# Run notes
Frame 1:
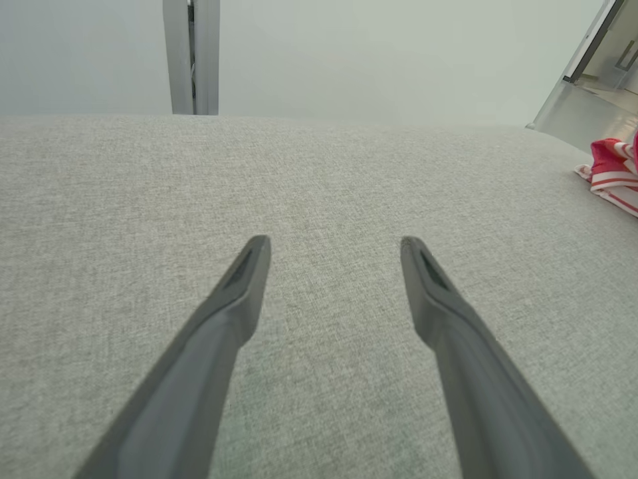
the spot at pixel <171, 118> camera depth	27.0 centimeters.
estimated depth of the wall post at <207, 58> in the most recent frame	50.7 centimeters.
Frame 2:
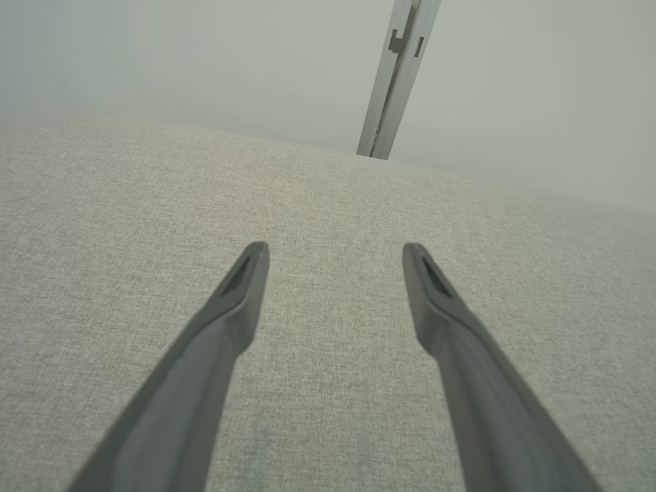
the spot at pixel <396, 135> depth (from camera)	72.5 centimeters.
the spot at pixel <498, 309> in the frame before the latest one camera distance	16.8 centimeters.
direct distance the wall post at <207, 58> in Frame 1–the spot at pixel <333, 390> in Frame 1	55.0 centimeters.
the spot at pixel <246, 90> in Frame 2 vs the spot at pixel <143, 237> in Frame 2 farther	The spot at pixel <246, 90> in Frame 2.
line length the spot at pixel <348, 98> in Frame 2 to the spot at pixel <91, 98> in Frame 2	50.9 centimeters.
